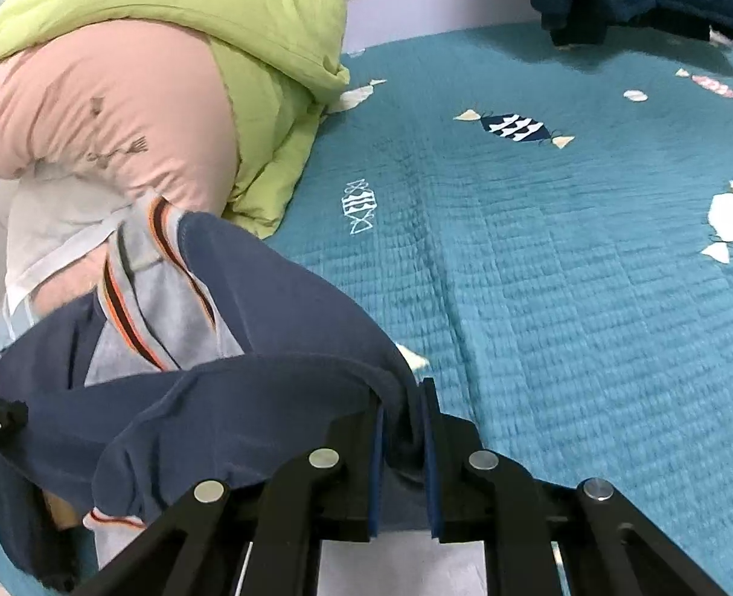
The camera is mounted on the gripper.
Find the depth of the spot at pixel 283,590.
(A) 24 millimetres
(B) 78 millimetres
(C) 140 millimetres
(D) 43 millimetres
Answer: (D)
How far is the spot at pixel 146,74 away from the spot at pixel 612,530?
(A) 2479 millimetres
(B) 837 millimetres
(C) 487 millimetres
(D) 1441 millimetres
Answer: (C)
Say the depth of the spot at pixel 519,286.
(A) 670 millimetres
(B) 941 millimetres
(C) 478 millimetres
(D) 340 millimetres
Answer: (D)
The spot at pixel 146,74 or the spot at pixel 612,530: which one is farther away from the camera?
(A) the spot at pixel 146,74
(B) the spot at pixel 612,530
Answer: (A)
